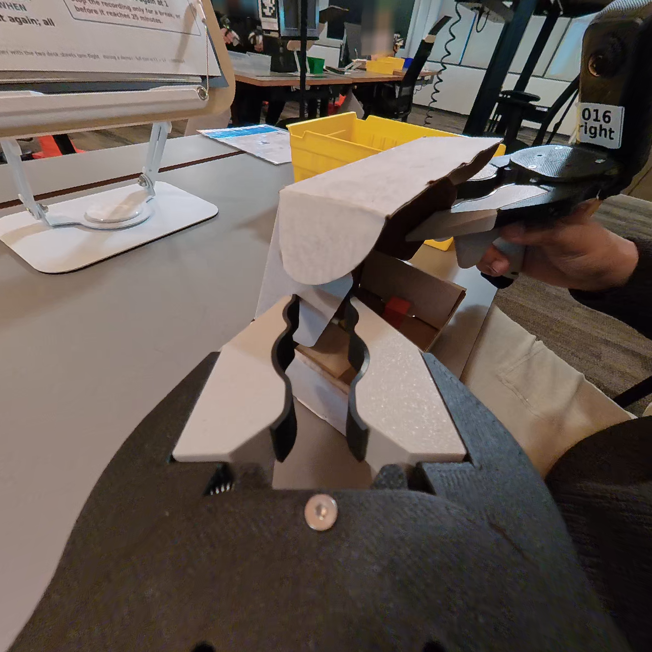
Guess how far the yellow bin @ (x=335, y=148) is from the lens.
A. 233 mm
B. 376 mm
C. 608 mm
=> B.
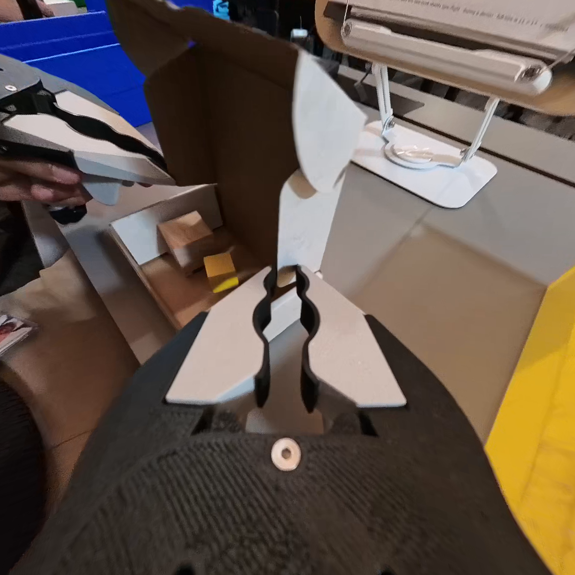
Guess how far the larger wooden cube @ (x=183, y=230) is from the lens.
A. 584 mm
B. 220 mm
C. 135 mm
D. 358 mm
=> B.
